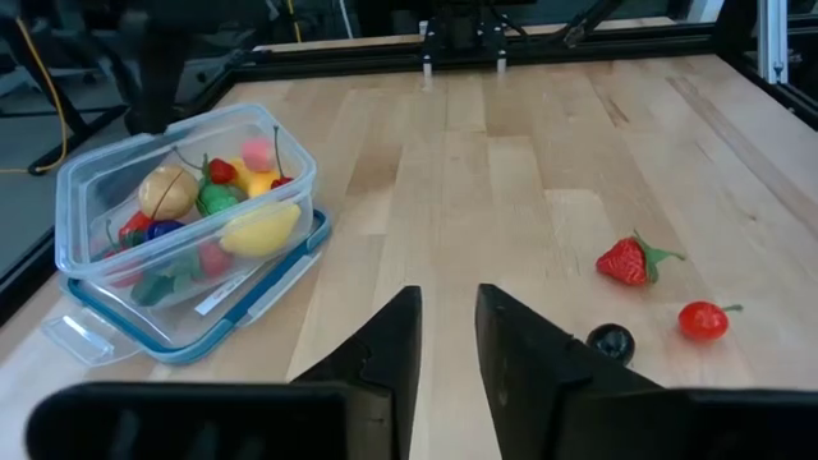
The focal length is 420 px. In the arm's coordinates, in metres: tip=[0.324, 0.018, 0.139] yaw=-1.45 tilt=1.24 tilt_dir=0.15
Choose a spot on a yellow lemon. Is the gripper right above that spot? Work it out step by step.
Yellow lemon: pixel (257, 231)
Where the gripper would land: below the picture
Error right in the picture ≈ -0.130 m
Error up in the picture ≈ 0.158 m
Picture right, in the arm's axes = (cos(yaw), sin(yaw)) = (cos(-1.45), sin(-1.45)) = (0.121, -0.993)
Picture up, in the arm's axes = (-sin(yaw), cos(yaw)) = (0.993, 0.121)
Move = error right × picture right + error up × picture up = -0.130 × (0.121, -0.993) + 0.158 × (0.993, 0.121) = (0.141, 0.148) m
Target = tip + move = (0.324, 0.018) + (0.141, 0.148) = (0.465, 0.166) m
Distance to move = √(0.141² + 0.148²) = 0.204 m
Lined up (within 0.02 m)? 0.204 ≥ 0.02, so no
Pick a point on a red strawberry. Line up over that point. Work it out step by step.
Red strawberry: pixel (629, 261)
Where the gripper would land: below the picture
Error right in the picture ≈ 0.126 m
Error up in the picture ≈ 0.132 m
Picture right, in the arm's axes = (cos(yaw), sin(yaw)) = (cos(-1.45), sin(-1.45)) = (0.121, -0.993)
Picture up, in the arm's axes = (-sin(yaw), cos(yaw)) = (0.993, 0.121)
Move = error right × picture right + error up × picture up = 0.126 × (0.121, -0.993) + 0.132 × (0.993, 0.121) = (0.146, -0.109) m
Target = tip + move = (0.324, 0.018) + (0.146, -0.109) = (0.470, -0.091) m
Distance to move = √(0.146² + (-0.109)²) = 0.182 m
Already lined up (within 0.02 m)? 0.182 ≥ 0.02, so no
